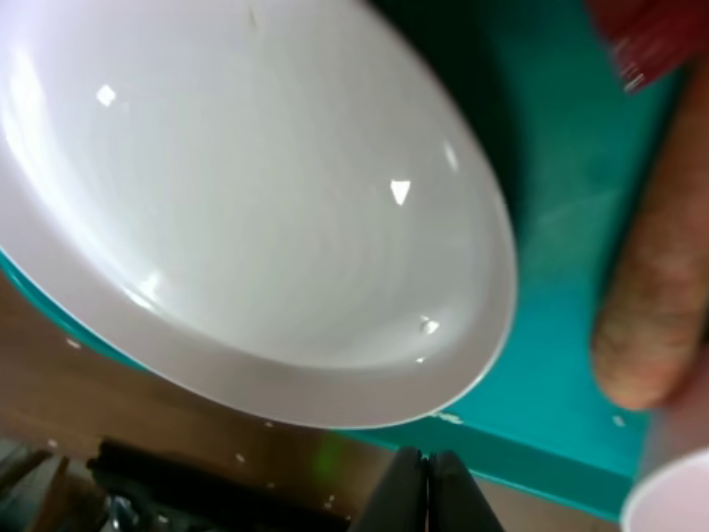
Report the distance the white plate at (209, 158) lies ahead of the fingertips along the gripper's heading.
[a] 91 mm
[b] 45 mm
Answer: [a]
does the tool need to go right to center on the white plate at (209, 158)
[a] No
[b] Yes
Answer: [a]
